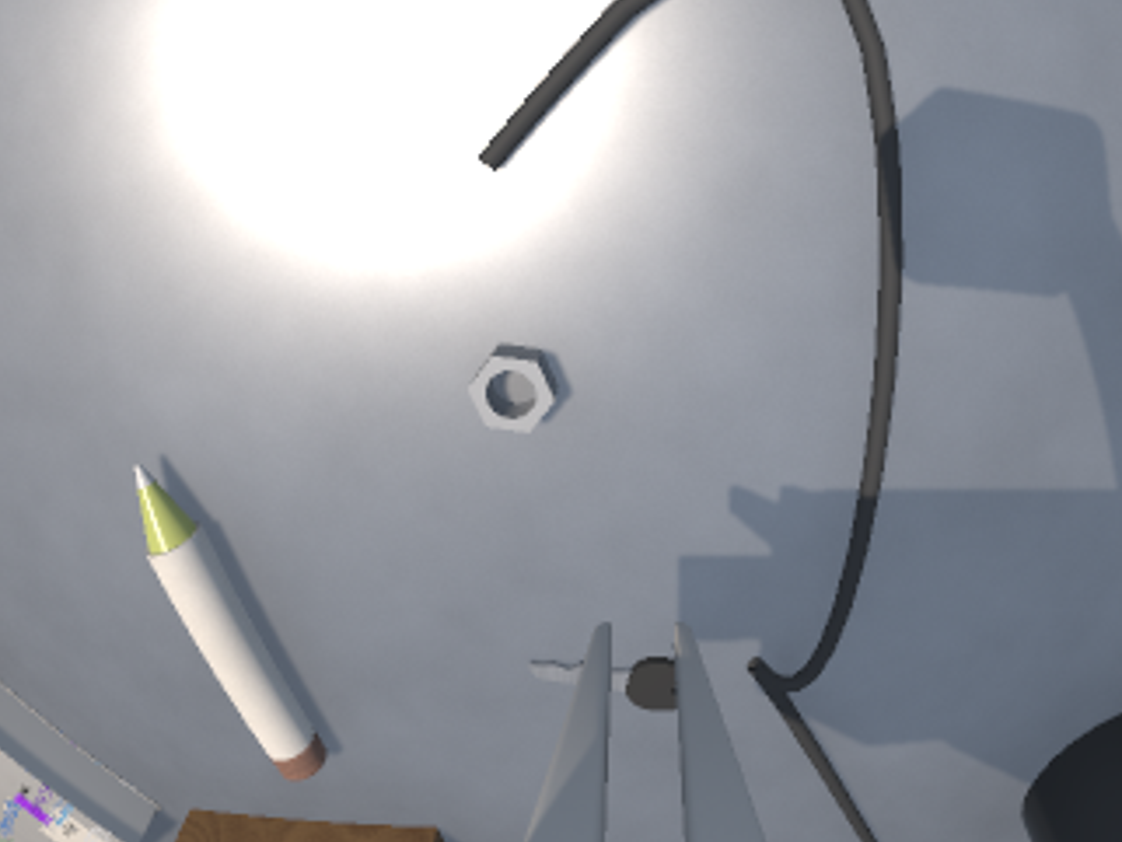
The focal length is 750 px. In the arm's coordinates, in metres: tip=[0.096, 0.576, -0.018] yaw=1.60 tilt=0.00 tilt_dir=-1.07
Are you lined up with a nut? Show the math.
Nut: at (505, 407)
Going straight down, the gripper lands at: (642, 441)
Error right in the image: about -0.030 m
Error up in the image: about 0.011 m
Image right, in the arm's axes = (cos(yaw), sin(yaw)) = (cos(1.60), sin(1.60)) = (-0.029, 1.000)
Image up, in the arm's axes = (-sin(yaw), cos(yaw)) = (-1.000, -0.029)
Move = error right * image right + error up * image up = -0.030 * (-0.029, 1.000) + 0.011 * (-1.000, -0.029) = (-0.010, -0.030) m
Goal = tip + move = (0.096, 0.576) + (-0.010, -0.030) = (0.086, 0.546) m
Length of the move = sqrt((-0.010)^2 + (-0.030)^2) = 0.032 m
Lined up (within 0.02 m)? 0.032 >= 0.02, so no
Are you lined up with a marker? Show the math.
Marker: at (225, 634)
Going straight down, the gripper lands at: (642, 441)
Error right in the image: about -0.113 m
Error up in the image: about -0.048 m
Image right, in the arm's axes = (cos(yaw), sin(yaw)) = (cos(1.60), sin(1.60)) = (-0.029, 1.000)
Image up, in the arm's axes = (-sin(yaw), cos(yaw)) = (-1.000, -0.029)
Move = error right * image right + error up * image up = -0.113 * (-0.029, 1.000) + (-0.048) * (-1.000, -0.029) = (0.051, -0.112) m
Goal = tip + move = (0.096, 0.576) + (0.051, -0.112) = (0.147, 0.464) m
Length of the move = sqrt(0.051^2 + (-0.112)^2) = 0.123 m
Lined up (within 0.02 m)? 0.123 >= 0.02, so no
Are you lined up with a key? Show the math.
Key: at (634, 679)
Going straight down, the gripper lands at: (642, 441)
Error right in the image: about -0.003 m
Error up in the image: about -0.070 m
Image right, in the arm's axes = (cos(yaw), sin(yaw)) = (cos(1.60), sin(1.60)) = (-0.029, 1.000)
Image up, in the arm's axes = (-sin(yaw), cos(yaw)) = (-1.000, -0.029)
Move = error right * image right + error up * image up = -0.003 * (-0.029, 1.000) + (-0.070) * (-1.000, -0.029) = (0.070, -0.001) m
Goal = tip + move = (0.096, 0.576) + (0.070, -0.001) = (0.166, 0.575) m
Length of the move = sqrt(0.070^2 + (-0.001)^2) = 0.070 m
Lined up (within 0.02 m)? 0.070 >= 0.02, so no
